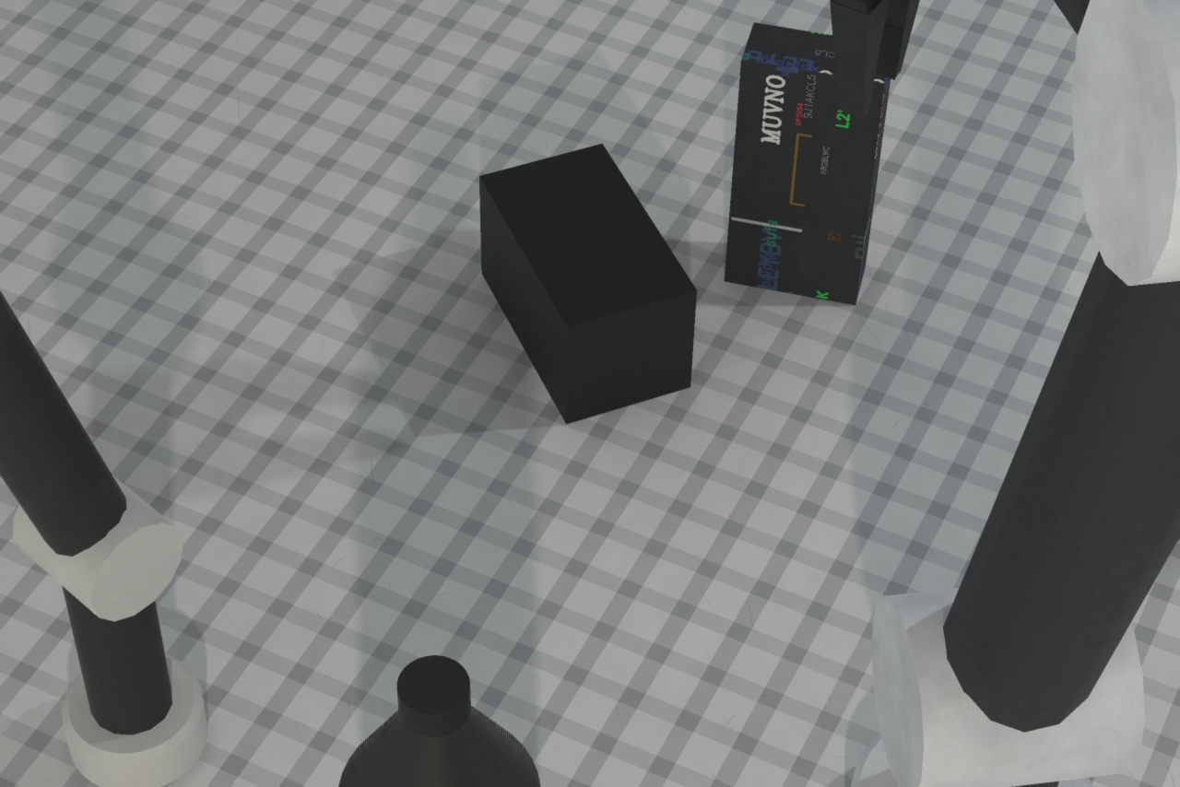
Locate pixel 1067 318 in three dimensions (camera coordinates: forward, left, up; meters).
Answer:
(1.587, -0.312, 0.049)

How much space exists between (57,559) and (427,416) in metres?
0.364

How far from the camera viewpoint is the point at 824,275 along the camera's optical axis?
5.178 feet

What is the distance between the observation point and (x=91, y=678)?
127.7 cm

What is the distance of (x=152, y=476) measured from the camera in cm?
148.0

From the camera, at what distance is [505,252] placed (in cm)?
153.5

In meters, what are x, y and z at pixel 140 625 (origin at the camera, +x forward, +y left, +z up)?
(1.250, 0.232, -0.120)

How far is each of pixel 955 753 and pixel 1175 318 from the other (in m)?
0.370

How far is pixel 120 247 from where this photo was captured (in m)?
1.620

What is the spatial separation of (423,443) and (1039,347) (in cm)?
40.4

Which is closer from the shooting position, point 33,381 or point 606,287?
point 33,381

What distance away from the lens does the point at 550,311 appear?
4.843 ft

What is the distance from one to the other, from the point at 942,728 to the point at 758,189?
486mm

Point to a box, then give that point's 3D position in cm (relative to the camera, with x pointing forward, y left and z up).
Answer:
[801,170], at (152.0, -13.3, 14.0)

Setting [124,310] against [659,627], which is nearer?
[659,627]

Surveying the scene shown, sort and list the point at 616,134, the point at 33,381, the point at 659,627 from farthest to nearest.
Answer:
1. the point at 616,134
2. the point at 659,627
3. the point at 33,381

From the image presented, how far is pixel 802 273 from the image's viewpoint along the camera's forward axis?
1.582 metres

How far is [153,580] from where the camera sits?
4.003 ft
